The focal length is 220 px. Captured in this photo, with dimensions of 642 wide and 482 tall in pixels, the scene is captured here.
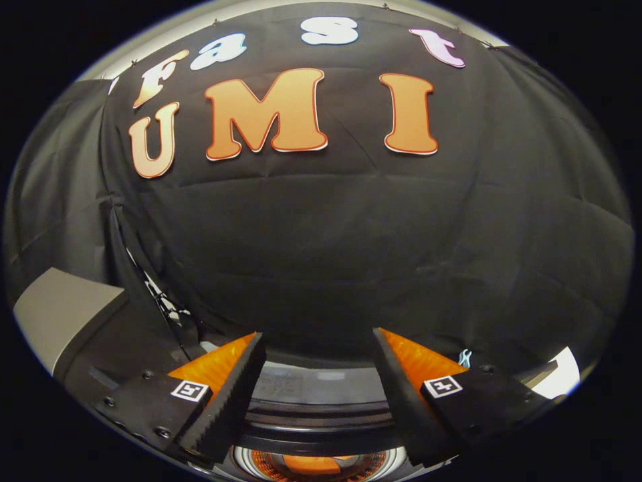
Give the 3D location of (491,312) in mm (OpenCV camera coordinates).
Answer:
(768, 363, 677)

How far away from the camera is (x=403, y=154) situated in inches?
21.32

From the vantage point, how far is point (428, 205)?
0.587m

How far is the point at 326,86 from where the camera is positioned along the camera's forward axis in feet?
1.563

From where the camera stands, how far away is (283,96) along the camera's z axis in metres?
0.492

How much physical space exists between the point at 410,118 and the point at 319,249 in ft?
1.797

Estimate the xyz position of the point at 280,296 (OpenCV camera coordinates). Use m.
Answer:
(-0.148, 0.235, 0.759)

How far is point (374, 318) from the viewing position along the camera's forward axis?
75.3cm

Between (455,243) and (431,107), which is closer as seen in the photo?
(431,107)

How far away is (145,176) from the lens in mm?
596

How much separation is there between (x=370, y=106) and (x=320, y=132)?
0.595 ft

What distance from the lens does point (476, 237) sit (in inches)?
23.57

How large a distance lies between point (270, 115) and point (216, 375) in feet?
2.205

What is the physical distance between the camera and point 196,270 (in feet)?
2.605

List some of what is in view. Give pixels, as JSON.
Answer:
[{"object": "washing machine", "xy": [319, 419]}]

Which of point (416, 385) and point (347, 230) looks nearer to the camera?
point (416, 385)

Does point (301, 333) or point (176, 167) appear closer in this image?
point (176, 167)

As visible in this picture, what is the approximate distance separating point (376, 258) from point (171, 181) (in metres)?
0.777
